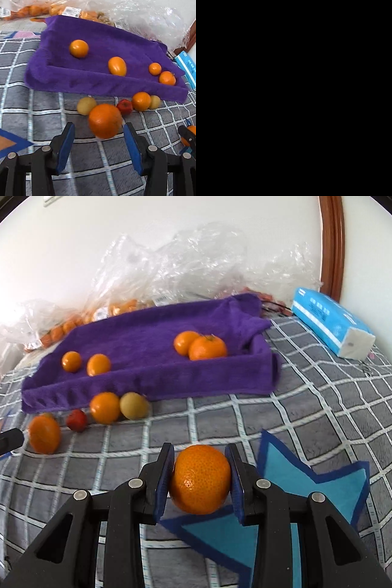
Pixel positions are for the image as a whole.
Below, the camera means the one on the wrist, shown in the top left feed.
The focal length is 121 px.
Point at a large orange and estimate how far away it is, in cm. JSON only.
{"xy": [105, 120], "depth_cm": 12.6}
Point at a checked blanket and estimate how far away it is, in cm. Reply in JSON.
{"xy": [3, 67], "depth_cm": 14.4}
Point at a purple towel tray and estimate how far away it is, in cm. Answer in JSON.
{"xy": [101, 85], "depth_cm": 16.6}
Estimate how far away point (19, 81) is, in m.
0.138
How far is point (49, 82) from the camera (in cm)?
14.3
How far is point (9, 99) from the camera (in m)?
0.121
